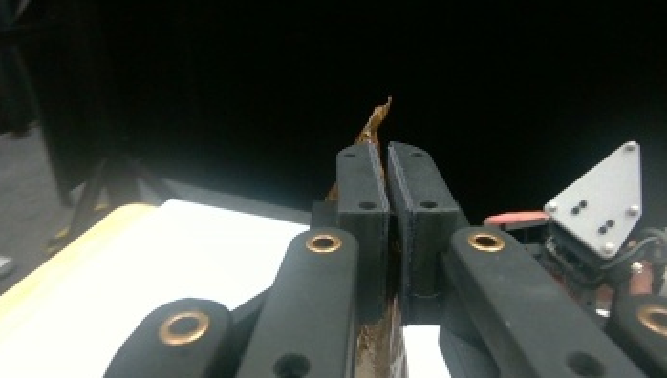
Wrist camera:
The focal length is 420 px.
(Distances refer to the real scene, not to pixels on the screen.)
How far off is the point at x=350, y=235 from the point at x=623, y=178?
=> about 0.294 m
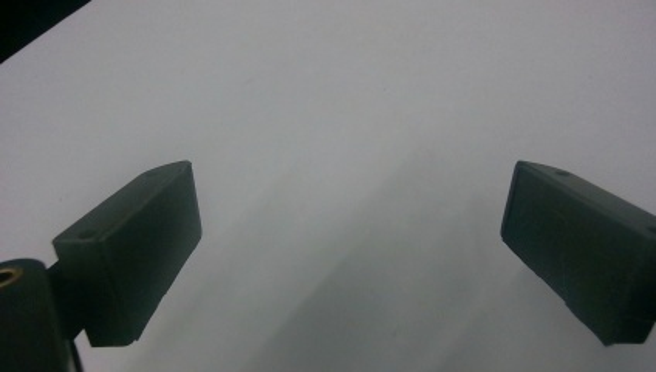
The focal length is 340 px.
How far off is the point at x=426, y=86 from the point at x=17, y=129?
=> about 0.283 m
